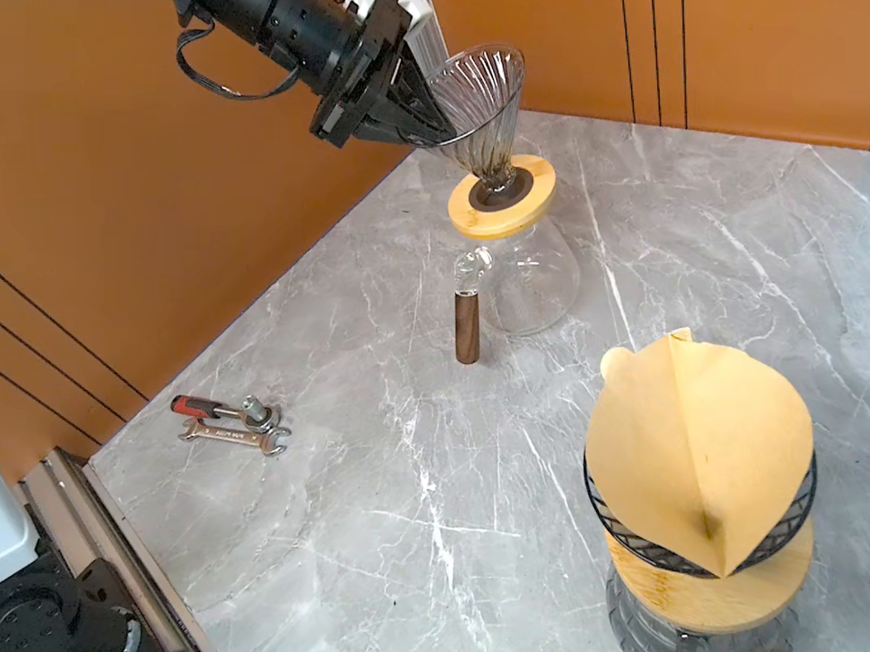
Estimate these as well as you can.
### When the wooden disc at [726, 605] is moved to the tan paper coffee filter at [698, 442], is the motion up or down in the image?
Up.

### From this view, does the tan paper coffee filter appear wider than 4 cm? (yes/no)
Yes.

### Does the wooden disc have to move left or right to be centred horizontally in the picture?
Left.

